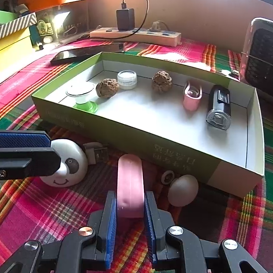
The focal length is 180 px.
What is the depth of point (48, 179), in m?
0.137
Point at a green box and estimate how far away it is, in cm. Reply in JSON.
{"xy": [129, 137], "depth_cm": 14.4}
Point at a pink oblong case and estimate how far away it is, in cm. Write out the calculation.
Position in the image: (129, 183)
Endpoints: (117, 186), (144, 186)
Apparent span = 144 - 117 = 27 px
Actual span ≈ 1.8 cm
Depth = focal length * actual span / apparent span = 180 * 1.8 / 27 = 12.0 cm
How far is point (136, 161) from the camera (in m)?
0.132
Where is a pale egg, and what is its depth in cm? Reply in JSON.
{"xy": [183, 190], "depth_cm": 11.7}
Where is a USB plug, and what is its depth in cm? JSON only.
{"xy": [97, 153], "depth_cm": 15.7}
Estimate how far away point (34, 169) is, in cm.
10.0
